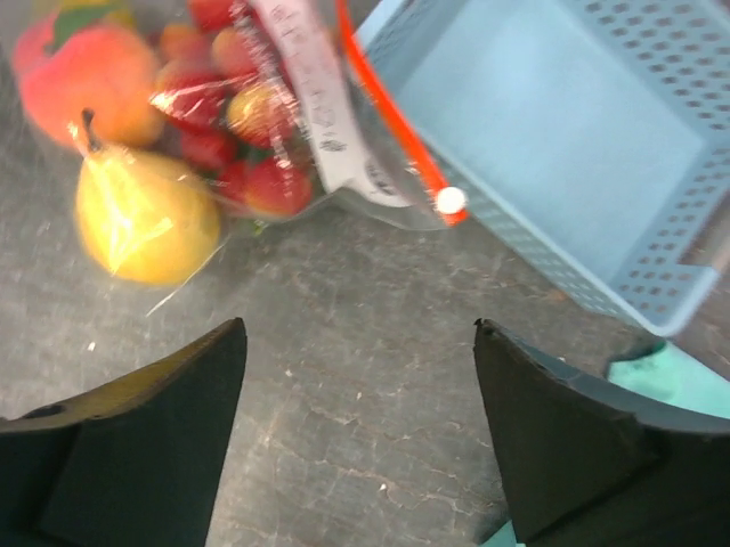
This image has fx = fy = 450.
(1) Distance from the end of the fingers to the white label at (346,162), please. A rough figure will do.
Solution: Distance is 4 in.
